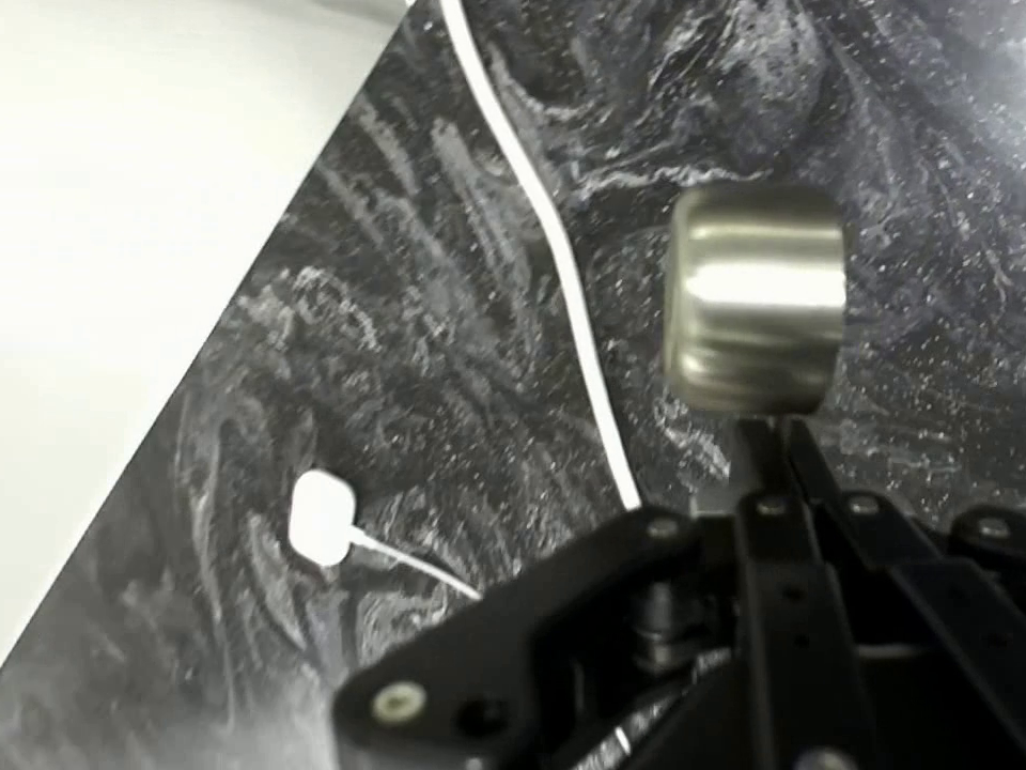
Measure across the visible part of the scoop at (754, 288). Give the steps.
True size ≈ 4.1 cm
Endpoints: (754, 183), (754, 414)
Apparent size = 414 − 183 = 231 px
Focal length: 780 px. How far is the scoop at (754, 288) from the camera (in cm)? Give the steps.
Distance = focal length × true size / apparent size = 780 × 4.1 / 231 = 13.8 cm
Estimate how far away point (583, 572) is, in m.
0.108
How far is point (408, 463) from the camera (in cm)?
49.3
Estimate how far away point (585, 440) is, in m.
0.434
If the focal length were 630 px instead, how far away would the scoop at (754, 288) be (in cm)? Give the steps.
Distance = focal length × true size / apparent size = 630 × 4.1 / 231 = 11.2 cm
